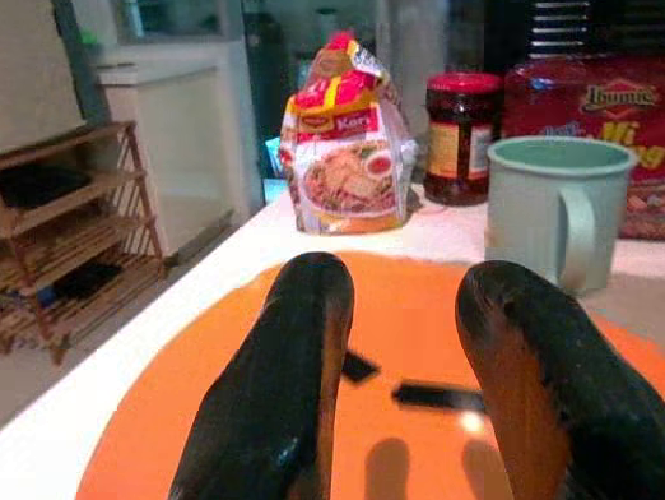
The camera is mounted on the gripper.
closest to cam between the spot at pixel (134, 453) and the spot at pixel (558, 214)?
The spot at pixel (134, 453).
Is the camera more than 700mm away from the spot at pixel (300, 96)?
No.
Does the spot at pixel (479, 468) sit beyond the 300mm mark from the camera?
No.
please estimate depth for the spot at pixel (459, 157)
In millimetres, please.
422mm.
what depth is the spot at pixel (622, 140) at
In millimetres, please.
334mm.
